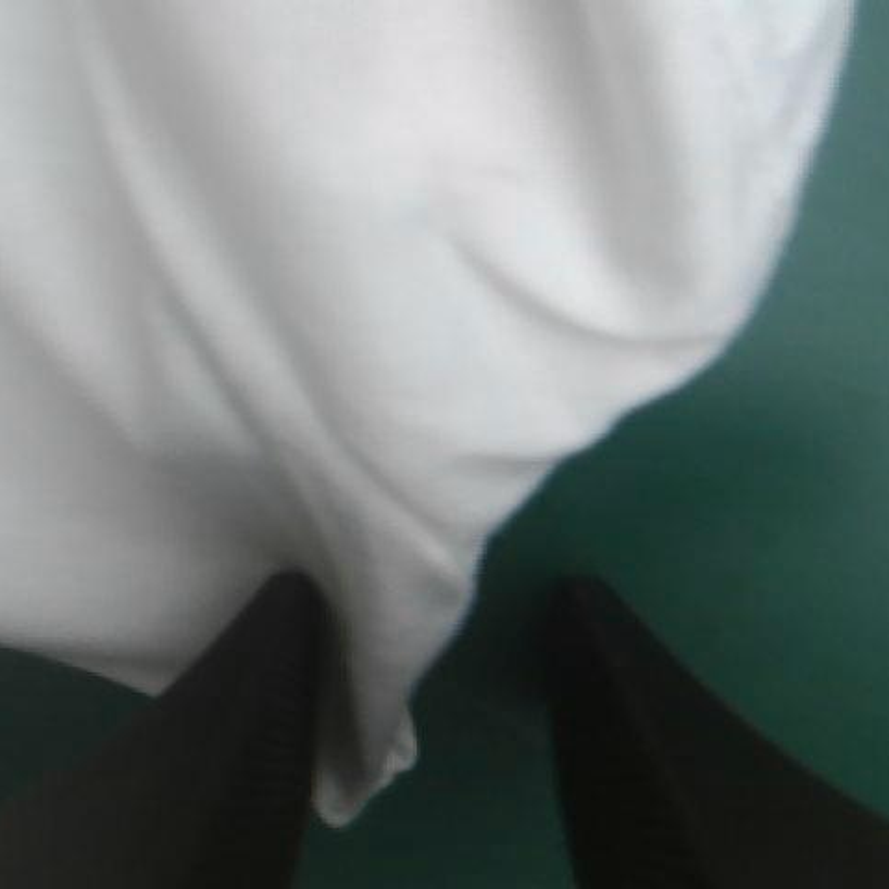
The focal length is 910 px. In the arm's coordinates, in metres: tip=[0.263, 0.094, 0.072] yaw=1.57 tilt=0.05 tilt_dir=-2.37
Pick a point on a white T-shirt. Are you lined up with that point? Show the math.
White T-shirt: pixel (228, 291)
Where the gripper would land: (436, 642)
Gap right in the picture ≈ -0.022 m
Gap up in the picture ≈ 0.050 m
Picture right, in the arm's axes = (cos(yaw), sin(yaw)) = (cos(1.57), sin(1.57)) = (0.001, 1.000)
Picture up, in the arm's axes = (-sin(yaw), cos(yaw)) = (-1.000, 0.001)
Move = gap right · picture right + gap up · picture up = -0.022 · (0.001, 1.000) + 0.050 · (-1.000, 0.001) = (-0.050, -0.022) m
New position = tip + move = (0.263, 0.094) + (-0.050, -0.022) = (0.213, 0.072) m
Distance to move = √((-0.050)² + (-0.022)²) = 0.055 m
Lined up (within 0.02 m)? 0.055 ≥ 0.02, so no
